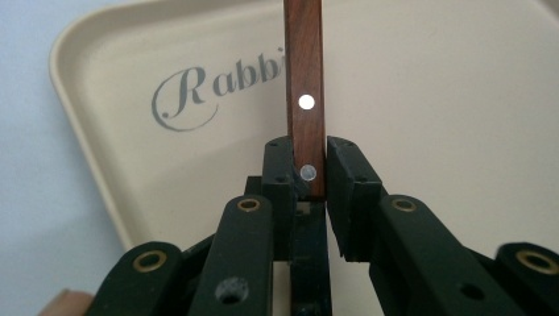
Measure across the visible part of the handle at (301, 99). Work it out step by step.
True size ≈ 1.2 cm
Opposite edges: (288, 100), (323, 99)
Size in pixels = √((323 − 288)² + (100 − 99)²) = 35 px
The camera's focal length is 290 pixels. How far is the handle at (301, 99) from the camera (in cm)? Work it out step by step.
Distance = focal length × true size / size in pixels = 290 × 1.2 / 35 = 9.9 cm
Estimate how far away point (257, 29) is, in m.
0.161
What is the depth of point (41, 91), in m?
0.121
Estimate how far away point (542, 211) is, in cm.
16.4
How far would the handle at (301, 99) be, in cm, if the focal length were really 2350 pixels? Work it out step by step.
Distance = focal length × true size / size in pixels = 2350 × 1.2 / 35 = 80.6 cm
